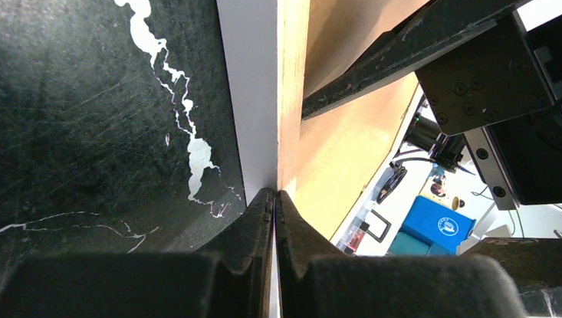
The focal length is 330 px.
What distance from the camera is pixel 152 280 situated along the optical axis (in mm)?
32

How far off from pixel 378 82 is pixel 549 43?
0.072 meters

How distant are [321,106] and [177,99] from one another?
55 mm

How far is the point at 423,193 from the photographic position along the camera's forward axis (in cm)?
300.7

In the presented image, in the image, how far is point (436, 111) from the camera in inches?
6.37

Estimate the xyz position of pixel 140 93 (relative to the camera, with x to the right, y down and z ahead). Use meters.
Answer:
(-0.035, -0.016, 0.082)

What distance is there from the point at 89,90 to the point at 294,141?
0.244 ft

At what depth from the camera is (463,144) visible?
60.6 cm

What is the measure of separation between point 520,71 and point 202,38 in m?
0.120

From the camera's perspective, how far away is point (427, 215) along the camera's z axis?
2768mm

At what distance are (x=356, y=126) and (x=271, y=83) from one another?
18.2 centimetres

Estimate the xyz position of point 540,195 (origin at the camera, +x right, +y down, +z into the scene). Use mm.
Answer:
(120, 17, 152)

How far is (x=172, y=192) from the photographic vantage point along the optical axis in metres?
0.113

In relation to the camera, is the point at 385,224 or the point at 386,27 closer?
the point at 386,27

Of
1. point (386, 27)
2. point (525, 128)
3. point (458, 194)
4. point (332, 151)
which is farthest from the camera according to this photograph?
point (458, 194)

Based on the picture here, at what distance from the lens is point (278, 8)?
76 mm

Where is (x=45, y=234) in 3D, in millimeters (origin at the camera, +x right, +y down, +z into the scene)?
(-56, 18, 78)

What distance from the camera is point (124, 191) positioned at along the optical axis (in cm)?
9.4

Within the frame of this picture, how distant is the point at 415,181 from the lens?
282.8 cm

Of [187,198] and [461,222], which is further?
[461,222]

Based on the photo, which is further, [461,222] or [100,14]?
[461,222]

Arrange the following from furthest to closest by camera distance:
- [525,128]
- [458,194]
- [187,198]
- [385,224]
[458,194] → [385,224] → [525,128] → [187,198]

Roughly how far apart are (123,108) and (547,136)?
165 mm
